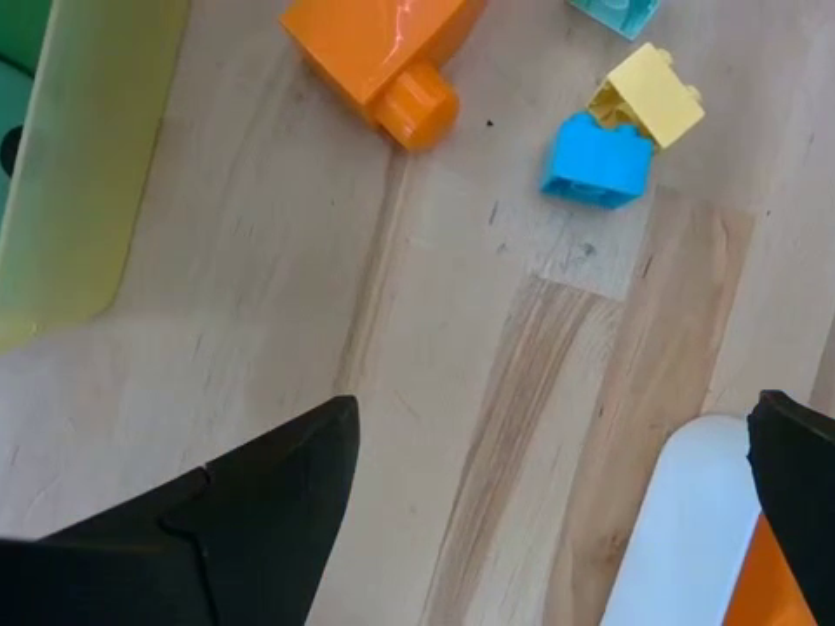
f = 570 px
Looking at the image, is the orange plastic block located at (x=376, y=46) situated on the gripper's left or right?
left
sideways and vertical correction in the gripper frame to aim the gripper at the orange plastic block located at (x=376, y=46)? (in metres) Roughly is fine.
left: 0.05, up: 0.08
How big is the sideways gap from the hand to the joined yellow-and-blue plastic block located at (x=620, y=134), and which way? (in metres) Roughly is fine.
right: 0.03
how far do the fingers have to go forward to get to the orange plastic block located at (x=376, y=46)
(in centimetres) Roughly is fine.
10
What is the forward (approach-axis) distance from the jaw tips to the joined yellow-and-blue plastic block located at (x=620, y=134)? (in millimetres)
100
